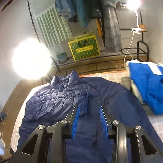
Which sits closer to the camera, the navy puffer jacket seen at <65, 100> or the spot at pixel <42, 36>, in this frame? Reply in plain English.
Answer:
It looks like the navy puffer jacket seen at <65, 100> is nearer.
depth from camera for the spot at pixel <125, 83>
[millimetres] No need to be exact. Reply in plain English.
Answer:
356 millimetres or so.
How far into the scene is the spot at pixel <48, 29>, counting from the camera (millimetres)? No need to be exact. Reply in plain English.
Answer:
Roughly 829 millimetres.
I'd like the distance from the camera to the spot at pixel <99, 56>. [millimetres] No need to be exact. Reply in plain English.
Answer:
I'd say 923 millimetres.
Does the gap between the lens and the spot at pixel <38, 105> exceed 270 millimetres?
Answer:
yep
